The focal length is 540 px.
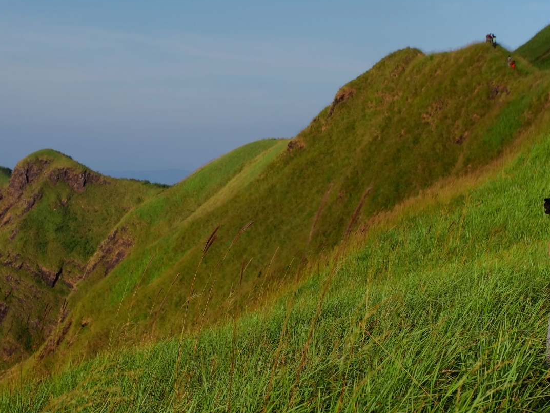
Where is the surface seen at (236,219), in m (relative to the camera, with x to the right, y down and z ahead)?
(-3.25, 1.07, 44.10)

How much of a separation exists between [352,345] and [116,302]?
4796 cm

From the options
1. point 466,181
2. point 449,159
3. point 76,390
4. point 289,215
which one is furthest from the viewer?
point 289,215

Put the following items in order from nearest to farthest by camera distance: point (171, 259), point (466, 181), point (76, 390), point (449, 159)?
1. point (76, 390)
2. point (466, 181)
3. point (449, 159)
4. point (171, 259)

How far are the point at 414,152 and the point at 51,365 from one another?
29.4m

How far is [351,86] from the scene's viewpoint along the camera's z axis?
50.5 metres

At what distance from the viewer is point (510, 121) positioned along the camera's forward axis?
27792mm

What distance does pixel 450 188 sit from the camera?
63.0 feet

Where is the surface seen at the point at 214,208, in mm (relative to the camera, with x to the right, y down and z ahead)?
(-6485, 234, 55860)

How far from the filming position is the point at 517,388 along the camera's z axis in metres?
4.23

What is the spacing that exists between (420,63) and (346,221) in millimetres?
18920

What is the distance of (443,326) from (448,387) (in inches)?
60.3

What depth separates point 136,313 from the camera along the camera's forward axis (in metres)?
33.0

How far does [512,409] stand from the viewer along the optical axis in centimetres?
397

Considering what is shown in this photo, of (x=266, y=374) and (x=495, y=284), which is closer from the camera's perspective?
(x=266, y=374)

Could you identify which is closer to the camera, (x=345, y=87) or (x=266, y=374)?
(x=266, y=374)

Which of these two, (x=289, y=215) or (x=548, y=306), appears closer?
(x=548, y=306)

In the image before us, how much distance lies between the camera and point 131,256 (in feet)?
202

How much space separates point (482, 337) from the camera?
16.0 ft

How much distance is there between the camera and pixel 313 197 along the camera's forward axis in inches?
1614

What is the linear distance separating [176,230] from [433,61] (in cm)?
2901

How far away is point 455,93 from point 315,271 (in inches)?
1019

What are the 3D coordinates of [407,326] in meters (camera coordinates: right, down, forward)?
(1.25, 1.15, 5.24)
